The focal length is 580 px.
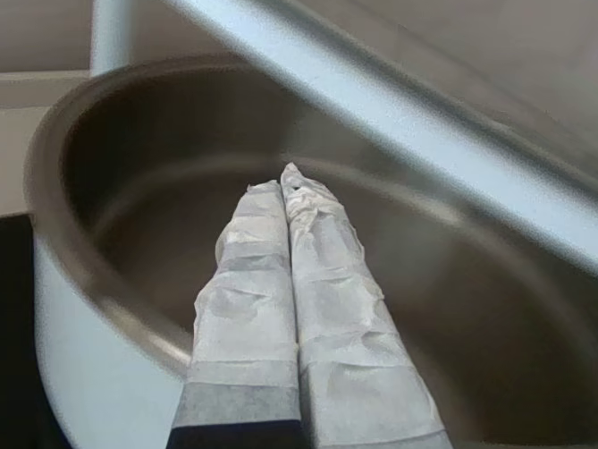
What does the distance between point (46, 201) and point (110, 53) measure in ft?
0.922

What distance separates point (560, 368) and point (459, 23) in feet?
0.955

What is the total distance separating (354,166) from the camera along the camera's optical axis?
44.2cm

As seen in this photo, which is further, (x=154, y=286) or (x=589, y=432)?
(x=154, y=286)

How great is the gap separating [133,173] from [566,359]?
0.914 feet

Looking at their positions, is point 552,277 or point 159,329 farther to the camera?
point 552,277

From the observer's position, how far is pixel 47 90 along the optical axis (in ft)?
1.693

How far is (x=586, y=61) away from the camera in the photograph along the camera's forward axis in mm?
418

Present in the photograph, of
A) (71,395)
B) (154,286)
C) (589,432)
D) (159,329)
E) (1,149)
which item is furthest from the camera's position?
(1,149)

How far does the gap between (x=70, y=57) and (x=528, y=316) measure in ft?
1.562

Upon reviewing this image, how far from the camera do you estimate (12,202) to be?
1.250 feet

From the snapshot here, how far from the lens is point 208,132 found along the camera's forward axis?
40.7 centimetres

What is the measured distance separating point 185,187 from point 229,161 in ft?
0.137

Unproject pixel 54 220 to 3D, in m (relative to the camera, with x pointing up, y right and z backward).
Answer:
(0.001, -0.092, -0.207)

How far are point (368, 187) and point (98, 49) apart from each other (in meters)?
0.244

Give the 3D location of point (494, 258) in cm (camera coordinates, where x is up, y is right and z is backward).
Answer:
(-2.3, 13.0, -40.2)

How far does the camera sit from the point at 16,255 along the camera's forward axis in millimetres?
337

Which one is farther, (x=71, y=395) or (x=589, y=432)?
(x=589, y=432)

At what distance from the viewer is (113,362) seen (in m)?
0.189

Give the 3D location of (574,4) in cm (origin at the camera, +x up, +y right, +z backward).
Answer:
(15.3, 19.1, -42.1)

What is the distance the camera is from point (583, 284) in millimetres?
353

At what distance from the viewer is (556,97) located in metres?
0.435

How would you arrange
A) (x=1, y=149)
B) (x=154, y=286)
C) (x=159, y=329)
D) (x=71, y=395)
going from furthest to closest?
(x=1, y=149) > (x=154, y=286) > (x=71, y=395) > (x=159, y=329)
